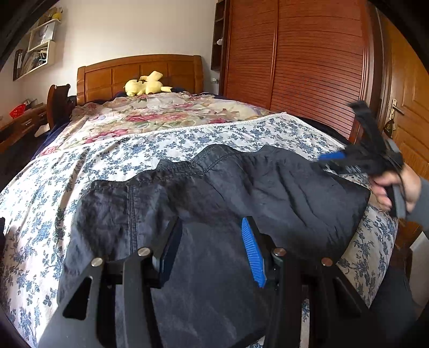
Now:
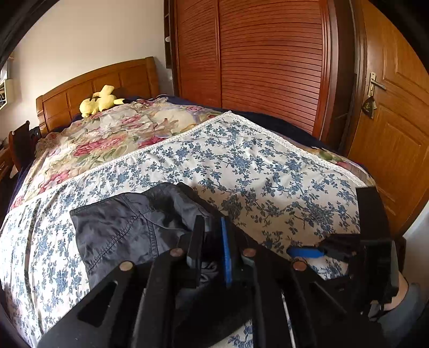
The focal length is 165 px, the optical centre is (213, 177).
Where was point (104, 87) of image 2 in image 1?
[153, 73]
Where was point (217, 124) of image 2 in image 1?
[279, 119]
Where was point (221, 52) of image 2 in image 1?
[276, 63]
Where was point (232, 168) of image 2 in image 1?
[301, 149]
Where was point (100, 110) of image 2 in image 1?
[147, 93]
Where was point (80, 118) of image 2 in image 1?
[125, 95]
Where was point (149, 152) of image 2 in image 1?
[223, 127]
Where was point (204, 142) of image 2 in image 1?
[273, 129]
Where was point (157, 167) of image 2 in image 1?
[239, 138]
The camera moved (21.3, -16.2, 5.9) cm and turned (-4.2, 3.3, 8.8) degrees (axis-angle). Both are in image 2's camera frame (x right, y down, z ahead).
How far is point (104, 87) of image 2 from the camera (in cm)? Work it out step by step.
Same point in image 1: (153, 73)
Lens distortion: too large to triangulate
Estimated depth ~ 116.2 cm
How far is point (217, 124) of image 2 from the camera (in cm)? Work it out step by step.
Same point in image 1: (279, 119)
Lens distortion: too large to triangulate
Estimated depth ~ 67.6 cm
